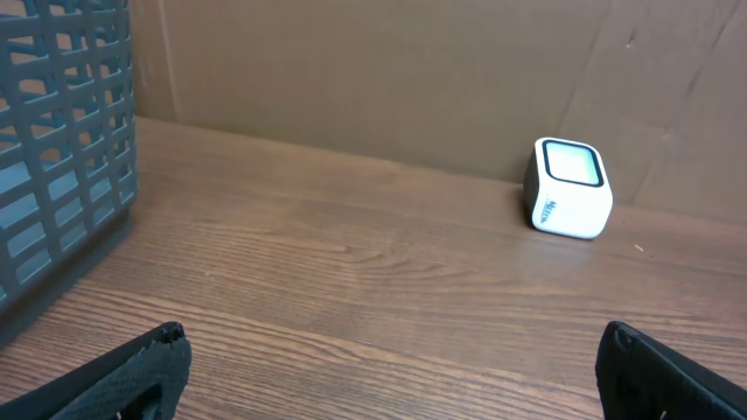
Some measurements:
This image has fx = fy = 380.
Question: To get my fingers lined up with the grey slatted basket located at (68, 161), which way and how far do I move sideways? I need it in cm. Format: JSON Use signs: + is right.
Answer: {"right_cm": -21.9}

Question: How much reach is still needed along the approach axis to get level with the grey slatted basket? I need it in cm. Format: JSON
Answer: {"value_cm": 18.4}

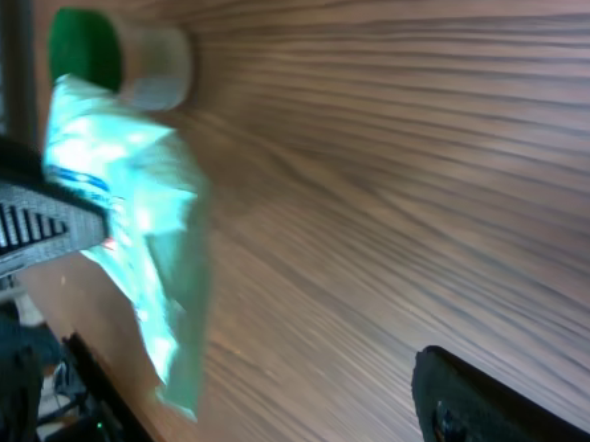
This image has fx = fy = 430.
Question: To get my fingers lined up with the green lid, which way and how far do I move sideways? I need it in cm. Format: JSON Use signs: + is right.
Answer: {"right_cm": -9.3}

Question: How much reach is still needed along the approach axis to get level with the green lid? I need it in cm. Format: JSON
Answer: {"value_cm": 20.3}

